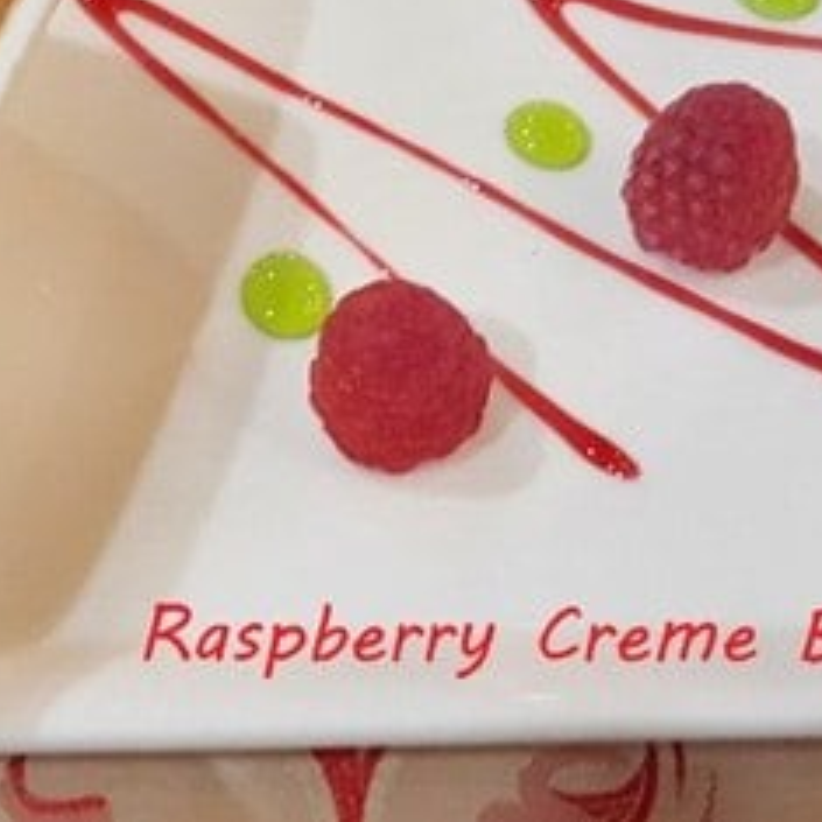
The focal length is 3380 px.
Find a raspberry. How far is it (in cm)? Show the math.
Location: (397, 376)
Endpoints: (390, 281), (407, 470)
Size in pixels = √((407 - 390)² + (470 - 281)²) = 190 px
True size ≈ 2.0 cm
Distance from the camera = focal length × true size / size in pixels = 3380 × 2.0 / 190 = 35.6 cm
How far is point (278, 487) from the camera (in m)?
0.365
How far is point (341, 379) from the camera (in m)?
0.363
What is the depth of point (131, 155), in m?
0.396
